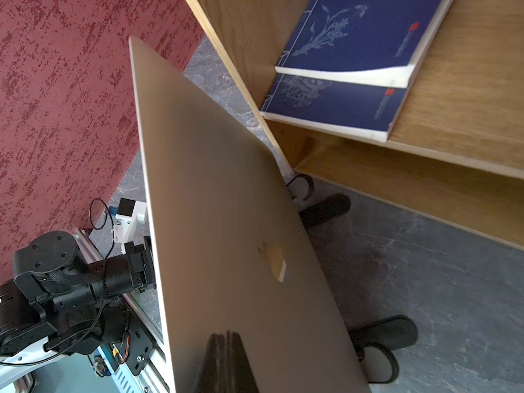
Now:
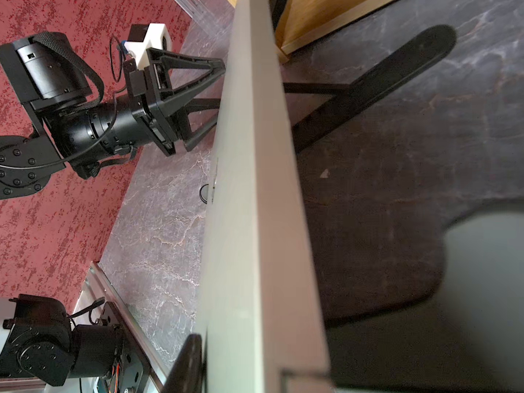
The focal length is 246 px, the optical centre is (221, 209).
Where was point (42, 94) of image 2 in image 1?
moved
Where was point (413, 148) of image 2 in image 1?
[340, 291]
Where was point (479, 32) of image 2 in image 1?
[383, 250]
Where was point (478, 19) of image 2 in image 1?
[386, 242]
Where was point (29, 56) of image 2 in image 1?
moved
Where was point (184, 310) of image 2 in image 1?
hidden
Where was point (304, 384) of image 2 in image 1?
moved
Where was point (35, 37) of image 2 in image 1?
moved
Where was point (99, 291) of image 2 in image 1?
hidden
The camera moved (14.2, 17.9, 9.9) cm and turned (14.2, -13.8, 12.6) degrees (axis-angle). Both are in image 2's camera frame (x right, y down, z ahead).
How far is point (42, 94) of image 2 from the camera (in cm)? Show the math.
In image 1: it moved, so can't triangulate
Depth ~ 25.8 cm
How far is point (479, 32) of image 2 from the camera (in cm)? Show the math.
In image 1: (383, 250)
Lens distortion: small, but non-square pixels can throw off triangulation
Depth ~ 16.3 cm
